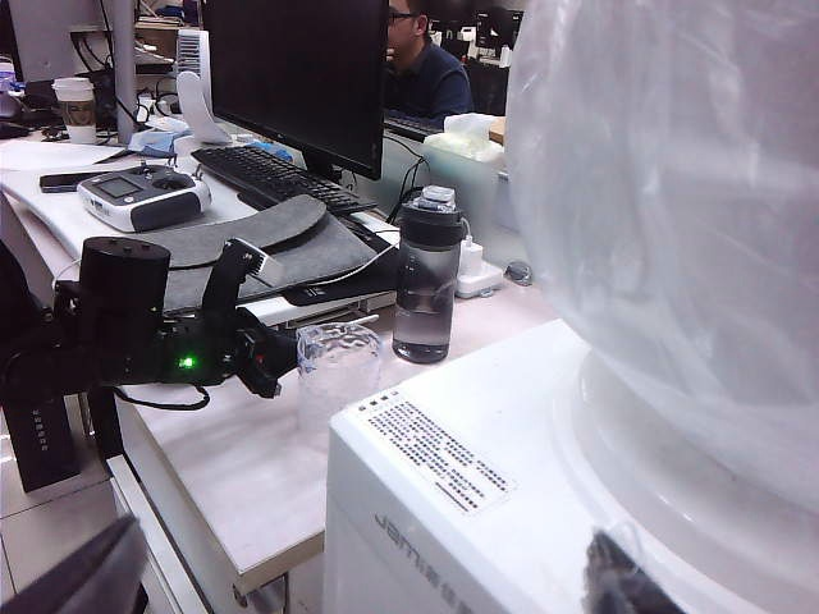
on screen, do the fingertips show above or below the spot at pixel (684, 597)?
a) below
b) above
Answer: b
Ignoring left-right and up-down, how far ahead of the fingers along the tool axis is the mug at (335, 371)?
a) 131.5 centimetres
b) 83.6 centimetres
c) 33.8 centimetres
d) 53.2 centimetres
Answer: c
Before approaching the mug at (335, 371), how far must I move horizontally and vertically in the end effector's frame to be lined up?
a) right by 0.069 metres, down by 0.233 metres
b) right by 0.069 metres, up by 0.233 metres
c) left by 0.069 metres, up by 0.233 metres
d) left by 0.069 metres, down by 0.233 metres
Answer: d
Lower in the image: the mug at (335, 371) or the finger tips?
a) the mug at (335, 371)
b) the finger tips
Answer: b
